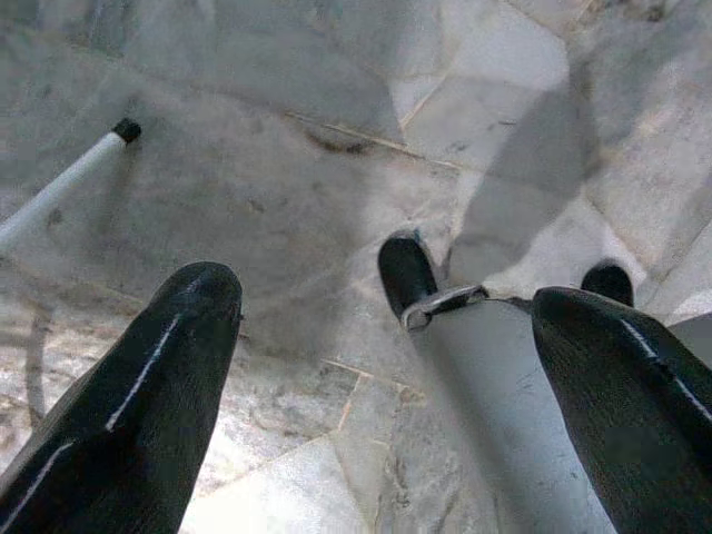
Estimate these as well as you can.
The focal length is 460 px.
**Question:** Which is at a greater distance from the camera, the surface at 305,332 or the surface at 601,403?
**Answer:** The surface at 305,332.

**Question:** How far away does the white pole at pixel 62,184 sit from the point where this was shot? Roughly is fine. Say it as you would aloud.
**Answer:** Fifty-four centimetres.

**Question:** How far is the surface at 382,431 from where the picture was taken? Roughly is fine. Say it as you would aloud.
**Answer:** Sixty-three centimetres.

